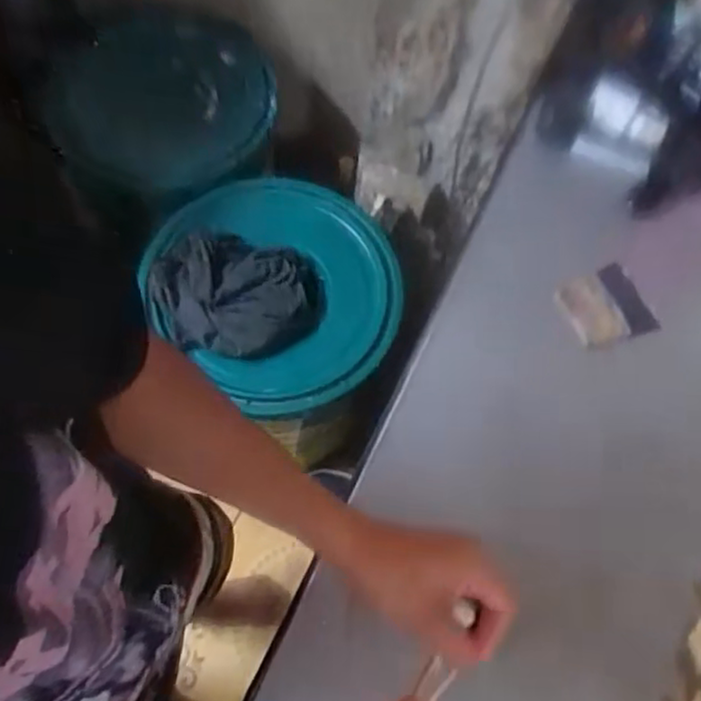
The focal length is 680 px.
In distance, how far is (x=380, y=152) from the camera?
1.11 meters

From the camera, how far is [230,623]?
1.32 meters

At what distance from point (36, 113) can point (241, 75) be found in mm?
375

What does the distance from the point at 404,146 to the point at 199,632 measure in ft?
3.23

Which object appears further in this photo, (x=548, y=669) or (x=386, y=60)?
(x=386, y=60)

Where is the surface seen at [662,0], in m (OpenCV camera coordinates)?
(0.358, -0.401, 0.822)

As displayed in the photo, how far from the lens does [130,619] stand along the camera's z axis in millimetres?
413

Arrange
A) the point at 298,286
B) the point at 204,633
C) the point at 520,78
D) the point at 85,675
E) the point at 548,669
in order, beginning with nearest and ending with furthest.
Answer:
the point at 85,675 < the point at 548,669 < the point at 520,78 < the point at 298,286 < the point at 204,633

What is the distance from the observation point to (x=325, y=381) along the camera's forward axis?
1039 millimetres

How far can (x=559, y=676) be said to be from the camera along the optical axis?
682mm

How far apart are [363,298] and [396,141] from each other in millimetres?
246

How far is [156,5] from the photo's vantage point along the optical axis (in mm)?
1130

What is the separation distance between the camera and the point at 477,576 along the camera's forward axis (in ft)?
1.46

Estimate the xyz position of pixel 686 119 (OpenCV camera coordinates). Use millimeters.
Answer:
(410, -282, 870)

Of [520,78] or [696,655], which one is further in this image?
[520,78]

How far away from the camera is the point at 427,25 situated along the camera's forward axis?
895 mm

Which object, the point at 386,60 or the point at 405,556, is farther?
the point at 386,60

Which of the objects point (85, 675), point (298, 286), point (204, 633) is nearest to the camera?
point (85, 675)

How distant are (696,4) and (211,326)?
2.381ft

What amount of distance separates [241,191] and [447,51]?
38.8 cm

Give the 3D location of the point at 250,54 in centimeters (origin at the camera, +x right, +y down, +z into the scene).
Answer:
(-17.0, -49.5, 115.9)

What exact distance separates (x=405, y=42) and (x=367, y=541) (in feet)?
2.31

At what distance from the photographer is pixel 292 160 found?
1.49 meters
